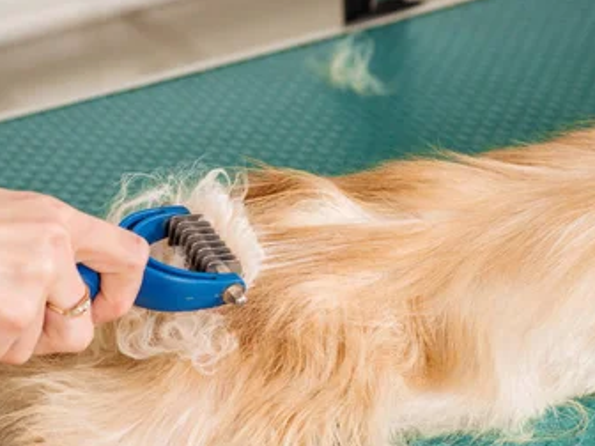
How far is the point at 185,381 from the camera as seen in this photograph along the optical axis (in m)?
0.94

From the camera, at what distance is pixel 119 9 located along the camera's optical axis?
3.20m

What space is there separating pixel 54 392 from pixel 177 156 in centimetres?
53

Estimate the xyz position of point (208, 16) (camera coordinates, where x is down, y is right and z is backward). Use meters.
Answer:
(-0.50, -0.22, -3.17)

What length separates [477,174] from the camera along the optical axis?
1.11 meters

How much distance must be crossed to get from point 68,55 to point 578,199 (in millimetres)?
2138

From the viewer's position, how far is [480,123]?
1.47m

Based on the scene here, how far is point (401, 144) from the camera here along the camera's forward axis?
1431 mm

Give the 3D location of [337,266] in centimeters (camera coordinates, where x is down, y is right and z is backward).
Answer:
(3, 3, -100)

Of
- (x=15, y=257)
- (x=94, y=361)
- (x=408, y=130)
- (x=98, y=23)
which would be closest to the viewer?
(x=15, y=257)

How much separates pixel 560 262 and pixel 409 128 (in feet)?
1.58

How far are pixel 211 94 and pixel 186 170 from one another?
0.69ft

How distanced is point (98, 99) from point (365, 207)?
0.61 metres

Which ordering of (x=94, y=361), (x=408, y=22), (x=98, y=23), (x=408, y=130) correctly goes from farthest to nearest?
(x=98, y=23), (x=408, y=22), (x=408, y=130), (x=94, y=361)

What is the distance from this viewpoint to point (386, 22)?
1.73m

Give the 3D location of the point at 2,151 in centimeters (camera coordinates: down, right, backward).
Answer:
(-8, -34, -148)

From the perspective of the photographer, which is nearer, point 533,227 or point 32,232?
point 32,232

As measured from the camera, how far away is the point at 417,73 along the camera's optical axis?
5.23 ft

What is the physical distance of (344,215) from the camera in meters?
1.06

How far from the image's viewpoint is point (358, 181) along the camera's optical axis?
1.13m

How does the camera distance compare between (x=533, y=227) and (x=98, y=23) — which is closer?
(x=533, y=227)

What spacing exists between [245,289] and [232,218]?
3.5 inches
